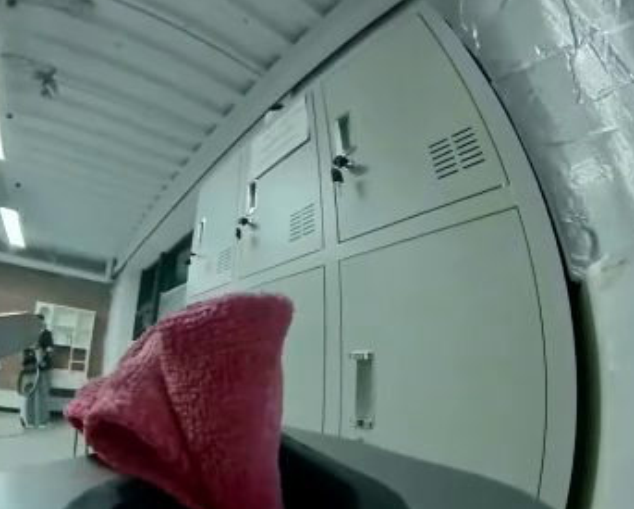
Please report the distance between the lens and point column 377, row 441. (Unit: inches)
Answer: From the lens, point column 377, row 441 is about 12.7 inches away.
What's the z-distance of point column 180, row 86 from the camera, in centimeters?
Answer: The distance from the camera to point column 180, row 86 is 158.0 centimeters.
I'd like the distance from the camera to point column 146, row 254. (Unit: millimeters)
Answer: The range from the camera to point column 146, row 254 is 3410 millimeters.
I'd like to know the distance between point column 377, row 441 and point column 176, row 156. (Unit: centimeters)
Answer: Point column 377, row 441 and point column 176, row 156 are 251.6 centimeters apart.
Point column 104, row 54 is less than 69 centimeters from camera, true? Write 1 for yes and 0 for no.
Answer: 0
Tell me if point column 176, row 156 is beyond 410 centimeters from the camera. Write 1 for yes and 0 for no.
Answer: 0
